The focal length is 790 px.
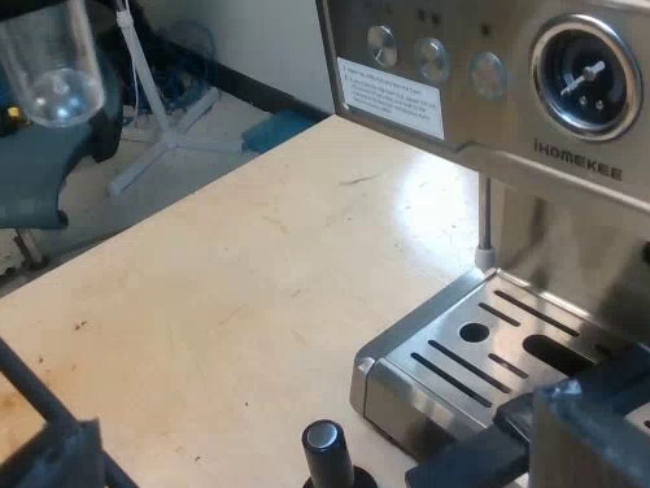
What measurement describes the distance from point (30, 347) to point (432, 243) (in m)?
0.35

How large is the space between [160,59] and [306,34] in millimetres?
750

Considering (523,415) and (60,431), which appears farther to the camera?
(523,415)

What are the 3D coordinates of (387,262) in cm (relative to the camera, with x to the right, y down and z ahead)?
(5.3, 1.6, 67.7)

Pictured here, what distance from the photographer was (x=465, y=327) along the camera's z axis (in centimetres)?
51.8

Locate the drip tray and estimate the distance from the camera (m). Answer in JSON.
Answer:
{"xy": [459, 345], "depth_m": 0.505}

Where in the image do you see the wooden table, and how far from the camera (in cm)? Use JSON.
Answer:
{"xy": [213, 293], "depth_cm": 68.3}

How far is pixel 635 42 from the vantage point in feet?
0.84

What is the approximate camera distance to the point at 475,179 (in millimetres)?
751

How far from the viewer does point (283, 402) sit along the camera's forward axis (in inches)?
22.32

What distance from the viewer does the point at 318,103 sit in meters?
2.13

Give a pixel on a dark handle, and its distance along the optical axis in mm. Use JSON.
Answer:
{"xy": [466, 469], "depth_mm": 311}

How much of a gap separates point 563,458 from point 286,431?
18.17 inches

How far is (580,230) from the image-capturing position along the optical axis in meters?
0.48

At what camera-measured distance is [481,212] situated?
51.2 centimetres

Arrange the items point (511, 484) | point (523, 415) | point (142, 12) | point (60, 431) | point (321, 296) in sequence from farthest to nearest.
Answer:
point (142, 12), point (321, 296), point (511, 484), point (523, 415), point (60, 431)

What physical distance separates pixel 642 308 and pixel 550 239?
2.65 inches

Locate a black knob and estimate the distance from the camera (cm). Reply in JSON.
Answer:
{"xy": [339, 482], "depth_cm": 45.8}

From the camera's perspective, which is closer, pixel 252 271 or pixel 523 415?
pixel 523 415

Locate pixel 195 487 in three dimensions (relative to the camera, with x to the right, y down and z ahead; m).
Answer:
(-0.086, 0.162, 0.520)

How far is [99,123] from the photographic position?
150.9 centimetres
